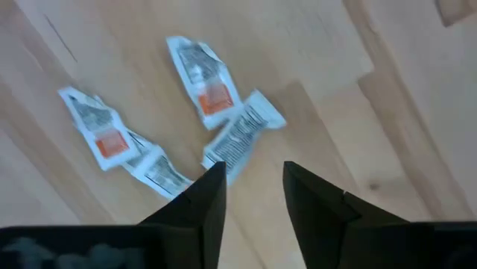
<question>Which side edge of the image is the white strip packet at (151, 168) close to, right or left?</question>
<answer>Left</answer>
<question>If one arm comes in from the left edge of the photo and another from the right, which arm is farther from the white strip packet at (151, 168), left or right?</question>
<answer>Right</answer>
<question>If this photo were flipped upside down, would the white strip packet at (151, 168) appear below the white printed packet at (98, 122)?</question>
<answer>No</answer>
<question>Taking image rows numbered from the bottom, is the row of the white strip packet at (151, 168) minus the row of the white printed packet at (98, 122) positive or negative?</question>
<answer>Negative</answer>
